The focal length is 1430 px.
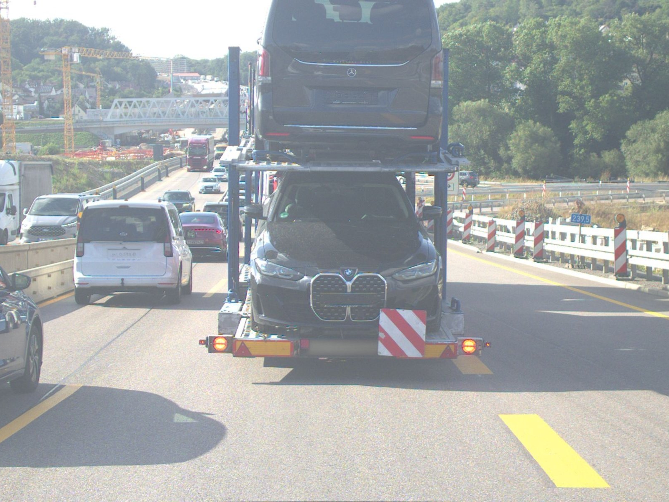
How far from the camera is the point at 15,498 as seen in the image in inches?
312

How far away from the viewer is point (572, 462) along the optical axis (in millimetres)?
9115

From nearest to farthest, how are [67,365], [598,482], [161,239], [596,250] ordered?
[598,482] → [67,365] → [161,239] → [596,250]

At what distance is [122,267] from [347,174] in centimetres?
1086

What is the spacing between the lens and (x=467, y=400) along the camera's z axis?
12514mm

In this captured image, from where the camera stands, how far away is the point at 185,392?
12.7 meters

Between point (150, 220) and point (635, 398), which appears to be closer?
point (635, 398)

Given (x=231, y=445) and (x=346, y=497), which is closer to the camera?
(x=346, y=497)

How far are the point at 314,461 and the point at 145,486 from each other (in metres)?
1.27

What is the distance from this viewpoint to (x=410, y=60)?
13371 millimetres

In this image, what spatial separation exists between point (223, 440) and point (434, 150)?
4907 mm

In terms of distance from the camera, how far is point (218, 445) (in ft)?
31.9

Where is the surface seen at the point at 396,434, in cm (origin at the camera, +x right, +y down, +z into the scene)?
(44, 130, 1023)

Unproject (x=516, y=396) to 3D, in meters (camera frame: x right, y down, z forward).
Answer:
(1.57, 1.25, 12.40)

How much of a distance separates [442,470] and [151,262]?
617 inches

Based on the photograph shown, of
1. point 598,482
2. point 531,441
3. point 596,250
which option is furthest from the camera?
point 596,250

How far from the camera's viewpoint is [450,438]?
1000 cm

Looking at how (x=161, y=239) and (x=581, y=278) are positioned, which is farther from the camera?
(x=581, y=278)

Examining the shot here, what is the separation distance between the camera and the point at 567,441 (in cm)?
992

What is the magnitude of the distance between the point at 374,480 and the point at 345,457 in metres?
0.86

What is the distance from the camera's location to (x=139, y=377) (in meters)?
13.9

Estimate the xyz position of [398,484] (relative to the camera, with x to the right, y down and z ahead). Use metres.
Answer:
(0.37, 1.34, 8.28)

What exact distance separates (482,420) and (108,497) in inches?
153
